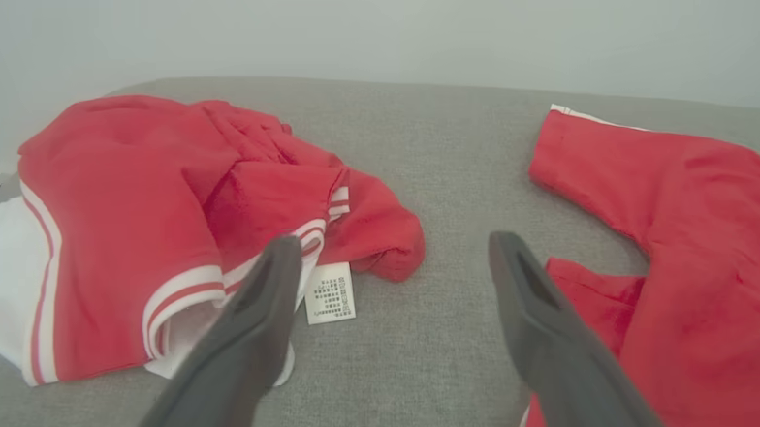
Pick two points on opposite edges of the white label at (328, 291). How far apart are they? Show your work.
True size ~ 3.0 cm
Endpoints: (325, 265), (332, 321)
Size in the image = sqrt((332 - 325)**2 + (321 - 265)**2) = 56 px
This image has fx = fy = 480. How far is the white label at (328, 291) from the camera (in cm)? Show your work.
Depth = focal length * true size / size in the image = 480 * 3.0 / 56 = 25.7 cm
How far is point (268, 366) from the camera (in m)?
0.080
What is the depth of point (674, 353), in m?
0.236
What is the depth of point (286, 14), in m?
0.645
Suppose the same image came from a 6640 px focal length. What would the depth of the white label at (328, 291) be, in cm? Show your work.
Depth = focal length * true size / size in the image = 6640 * 3.0 / 56 = 355.7 cm
